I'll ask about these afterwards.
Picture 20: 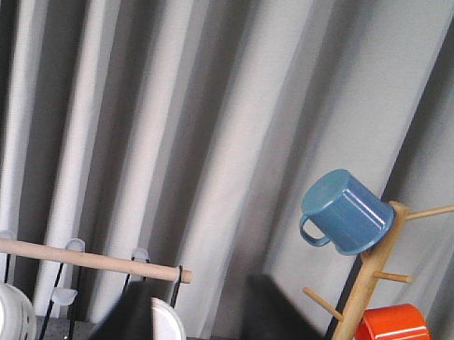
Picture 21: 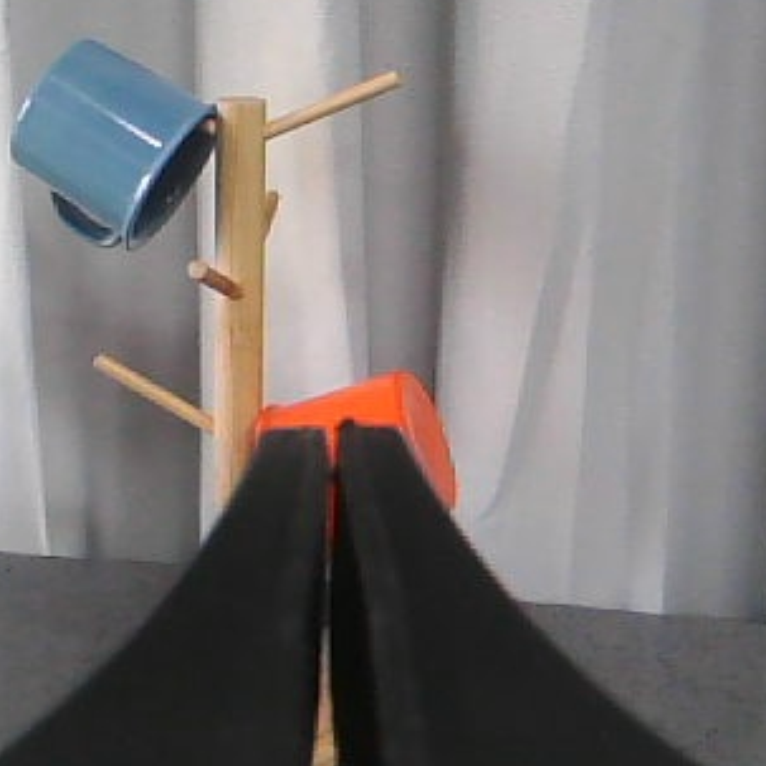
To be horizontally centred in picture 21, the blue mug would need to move right.
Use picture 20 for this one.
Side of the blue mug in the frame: right.
